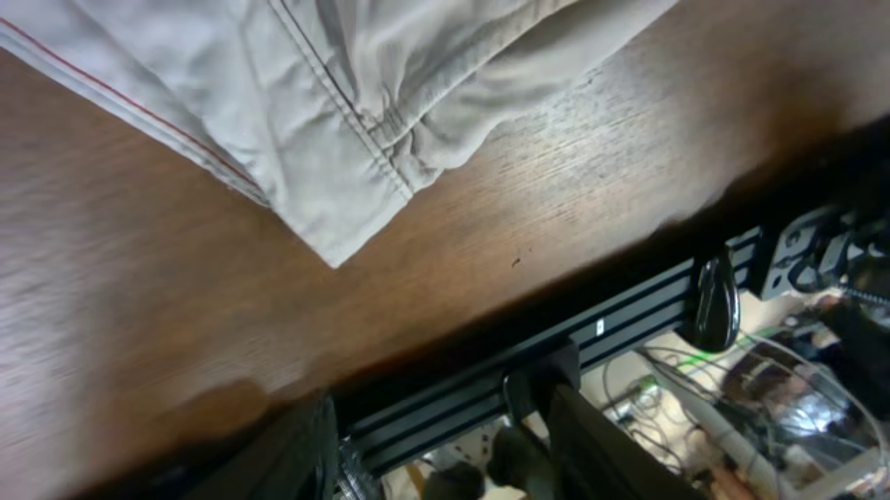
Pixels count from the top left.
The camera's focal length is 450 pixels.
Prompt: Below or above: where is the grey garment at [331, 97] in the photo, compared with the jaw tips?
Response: Above

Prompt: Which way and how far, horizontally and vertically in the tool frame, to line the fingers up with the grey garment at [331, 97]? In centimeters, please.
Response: Left 3.4 cm; up 5.4 cm

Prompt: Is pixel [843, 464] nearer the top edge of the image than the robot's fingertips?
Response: No

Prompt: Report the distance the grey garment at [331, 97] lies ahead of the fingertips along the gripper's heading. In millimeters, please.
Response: Roughly 73 mm

